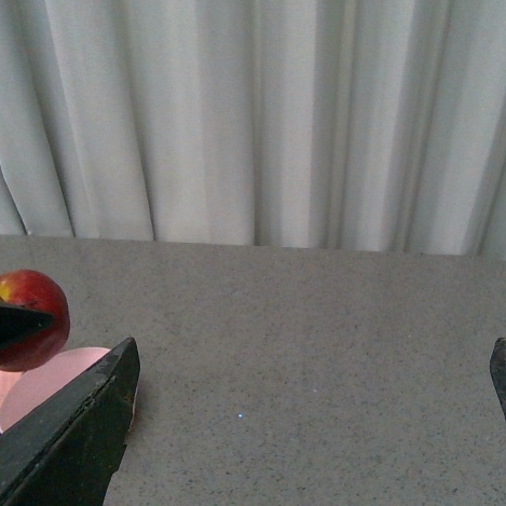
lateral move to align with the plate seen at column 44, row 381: Left by 24 cm
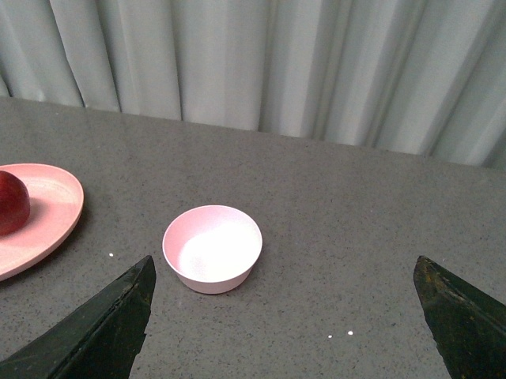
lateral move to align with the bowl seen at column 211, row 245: Left by 7 cm
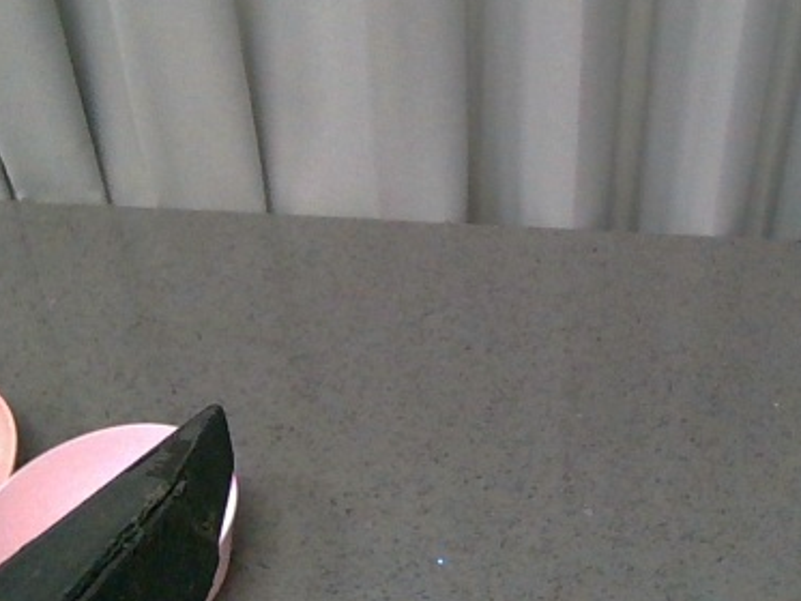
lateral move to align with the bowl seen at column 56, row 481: Left by 23 cm
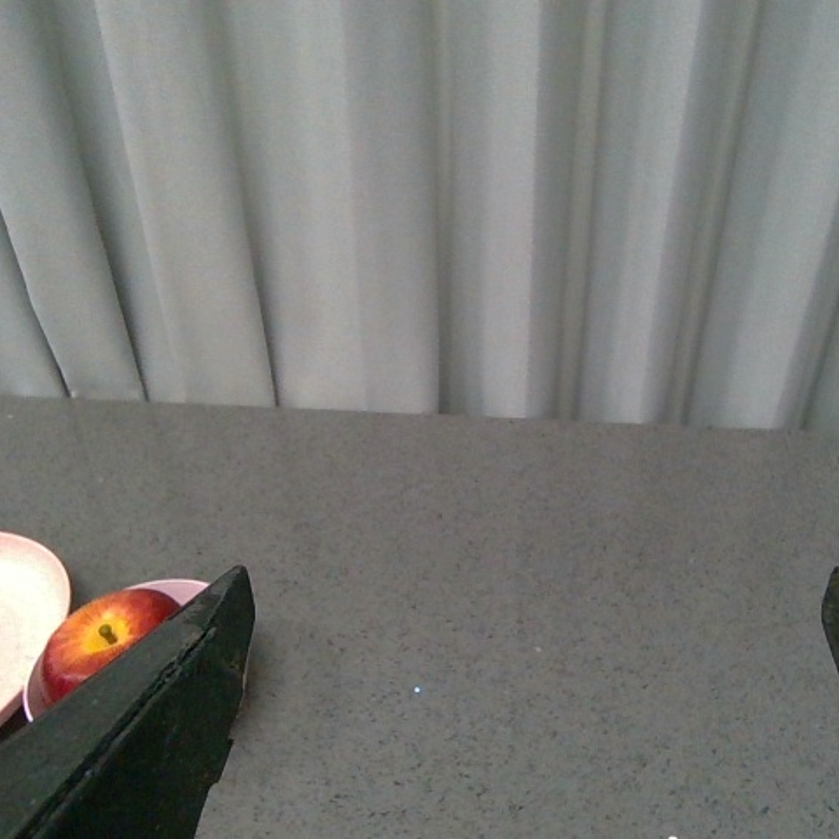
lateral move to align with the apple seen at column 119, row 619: Left by 20 cm
